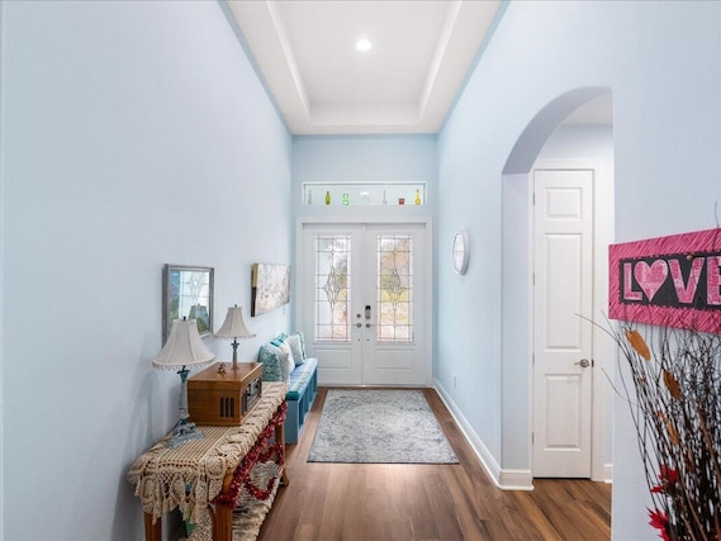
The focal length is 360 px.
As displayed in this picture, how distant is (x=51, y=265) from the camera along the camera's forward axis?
3.85 ft

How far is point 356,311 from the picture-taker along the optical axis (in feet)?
16.9

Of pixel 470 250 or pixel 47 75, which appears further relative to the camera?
pixel 470 250

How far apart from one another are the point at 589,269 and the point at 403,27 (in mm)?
2669

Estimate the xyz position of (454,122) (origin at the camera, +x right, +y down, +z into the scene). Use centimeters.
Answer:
(108, -172, 418)

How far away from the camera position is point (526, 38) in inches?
91.2

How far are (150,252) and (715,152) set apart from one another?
7.18ft

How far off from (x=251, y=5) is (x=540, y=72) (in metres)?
2.13

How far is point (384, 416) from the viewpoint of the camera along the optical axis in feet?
13.0

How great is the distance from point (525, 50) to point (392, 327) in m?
3.65

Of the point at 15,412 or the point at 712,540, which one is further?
the point at 15,412

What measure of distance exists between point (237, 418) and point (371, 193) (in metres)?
3.92

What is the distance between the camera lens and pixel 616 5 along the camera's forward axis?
1.49 meters

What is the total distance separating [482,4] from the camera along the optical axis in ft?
8.91

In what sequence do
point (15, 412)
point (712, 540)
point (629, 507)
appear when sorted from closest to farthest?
point (712, 540) < point (15, 412) < point (629, 507)

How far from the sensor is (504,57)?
2.67m

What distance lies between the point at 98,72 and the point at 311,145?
3907 mm

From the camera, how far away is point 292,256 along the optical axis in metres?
5.07

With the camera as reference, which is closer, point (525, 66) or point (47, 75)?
point (47, 75)

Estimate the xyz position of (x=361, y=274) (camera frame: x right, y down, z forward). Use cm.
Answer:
(1, 5, 514)

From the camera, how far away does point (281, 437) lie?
8.73ft

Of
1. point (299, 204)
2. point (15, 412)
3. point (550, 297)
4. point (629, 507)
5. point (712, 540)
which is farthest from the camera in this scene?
point (299, 204)

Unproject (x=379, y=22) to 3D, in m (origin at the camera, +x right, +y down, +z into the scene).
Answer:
(0.17, -2.23, 3.23)
